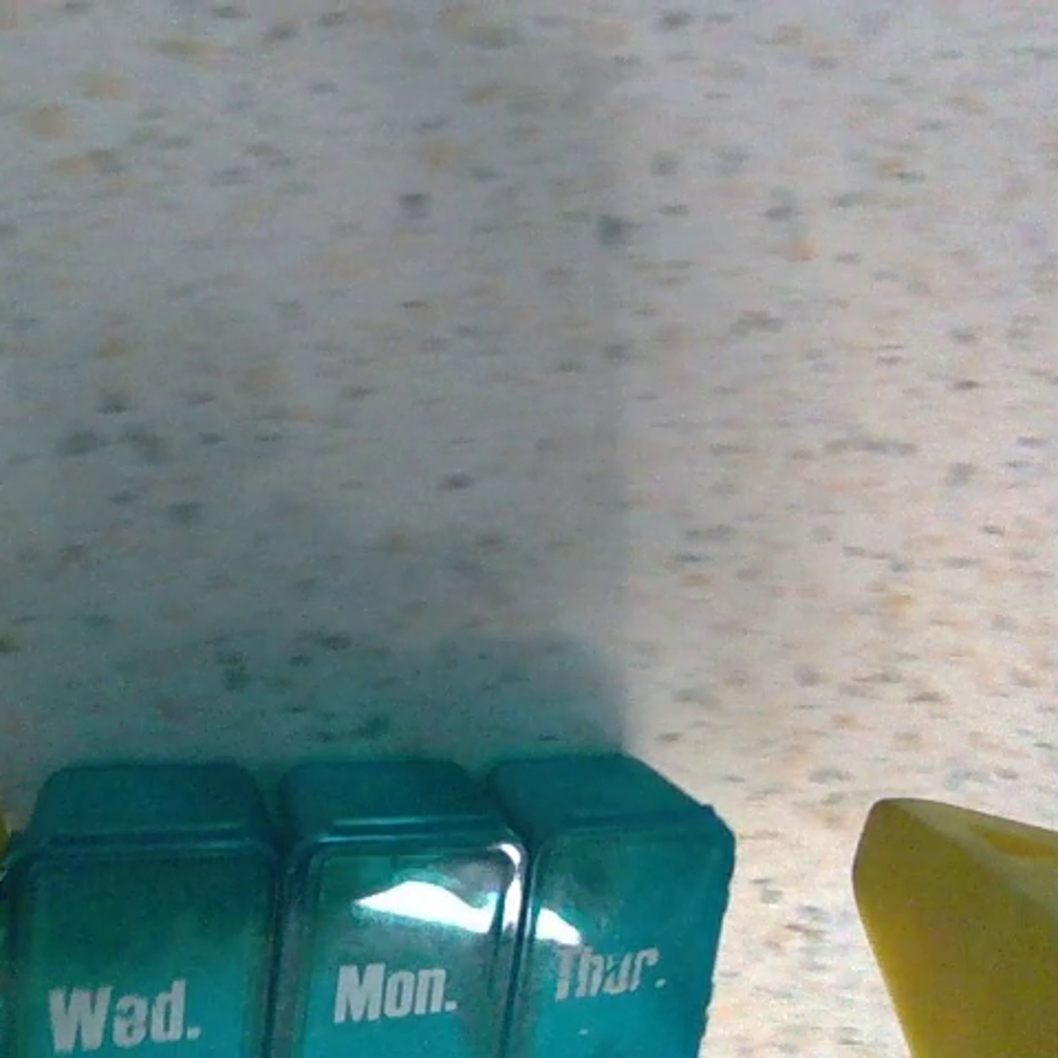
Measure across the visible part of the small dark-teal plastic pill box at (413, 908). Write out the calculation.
True span ≈ 2.8 cm
Edge pixels: (281, 908), (525, 908)
Span in pixels = 525 - 281 = 244 px
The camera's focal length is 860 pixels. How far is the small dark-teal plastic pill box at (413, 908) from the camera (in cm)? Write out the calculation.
Depth = focal length × true span / span in pixels = 860 × 2.8 / 244 = 9.9 cm
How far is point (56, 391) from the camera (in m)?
0.10
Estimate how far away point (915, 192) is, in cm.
12.8
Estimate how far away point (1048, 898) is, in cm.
6.7
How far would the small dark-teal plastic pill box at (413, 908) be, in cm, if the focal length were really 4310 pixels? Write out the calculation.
Depth = focal length × true span / span in pixels = 4310 × 2.8 / 244 = 49.5 cm
